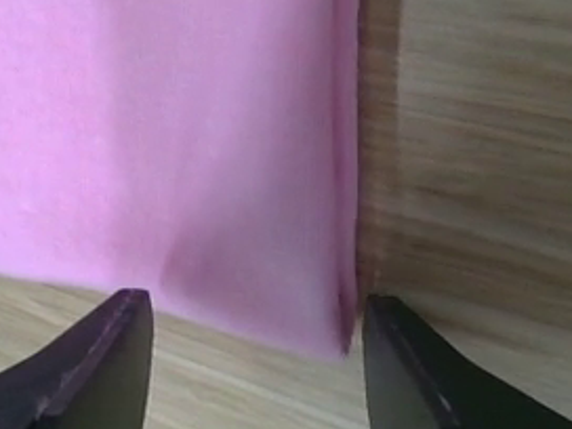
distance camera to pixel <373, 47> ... 135 millimeters
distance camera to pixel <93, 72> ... 154 millimeters
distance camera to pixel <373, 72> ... 136 millimeters
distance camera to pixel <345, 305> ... 150 millimeters
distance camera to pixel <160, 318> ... 183 millimeters
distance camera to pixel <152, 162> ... 155 millimeters
